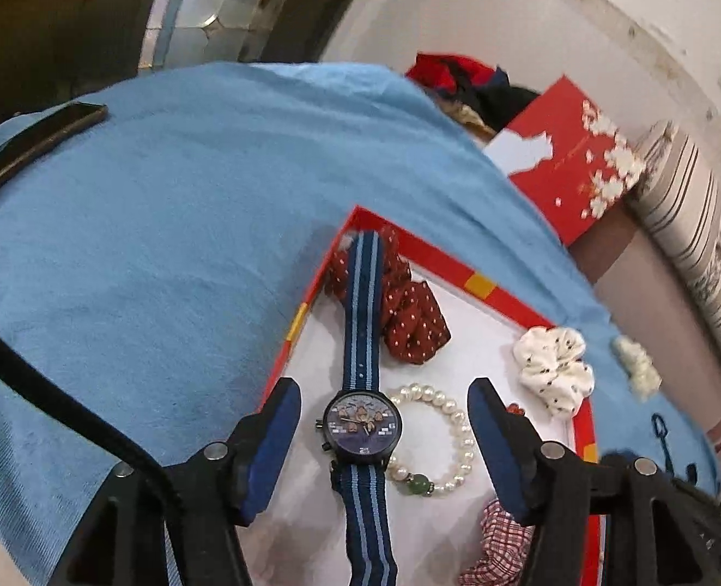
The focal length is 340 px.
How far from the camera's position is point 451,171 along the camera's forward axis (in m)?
0.453

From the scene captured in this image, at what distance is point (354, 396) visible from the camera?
0.164 metres

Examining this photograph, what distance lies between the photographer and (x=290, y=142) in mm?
302

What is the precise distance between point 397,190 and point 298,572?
34.1 centimetres

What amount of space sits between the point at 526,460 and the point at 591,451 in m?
0.231

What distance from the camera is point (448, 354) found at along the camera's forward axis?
23.3 centimetres

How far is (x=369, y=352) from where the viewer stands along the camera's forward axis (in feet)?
0.616

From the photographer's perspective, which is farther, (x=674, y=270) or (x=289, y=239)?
(x=674, y=270)

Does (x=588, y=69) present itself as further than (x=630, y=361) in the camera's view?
Yes

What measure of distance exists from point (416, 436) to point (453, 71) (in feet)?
2.617

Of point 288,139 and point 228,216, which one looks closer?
point 228,216

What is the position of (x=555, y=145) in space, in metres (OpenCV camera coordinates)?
(0.336, -0.262, 0.476)

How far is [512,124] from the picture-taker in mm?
498

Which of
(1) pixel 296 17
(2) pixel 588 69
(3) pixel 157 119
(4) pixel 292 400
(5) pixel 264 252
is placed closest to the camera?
(4) pixel 292 400

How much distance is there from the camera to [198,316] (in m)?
0.168

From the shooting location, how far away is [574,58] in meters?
0.568

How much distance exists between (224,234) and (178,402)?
0.113 meters

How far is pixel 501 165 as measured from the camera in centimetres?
52.8

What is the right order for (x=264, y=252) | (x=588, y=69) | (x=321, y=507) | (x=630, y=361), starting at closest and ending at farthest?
(x=321, y=507), (x=264, y=252), (x=630, y=361), (x=588, y=69)

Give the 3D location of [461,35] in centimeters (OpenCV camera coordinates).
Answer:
(26.4, -72.0, 69.9)

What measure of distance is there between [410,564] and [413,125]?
53.8 cm

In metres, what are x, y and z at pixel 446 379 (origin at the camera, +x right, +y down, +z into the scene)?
(0.058, 0.059, 0.218)

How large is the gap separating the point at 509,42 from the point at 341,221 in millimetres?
819
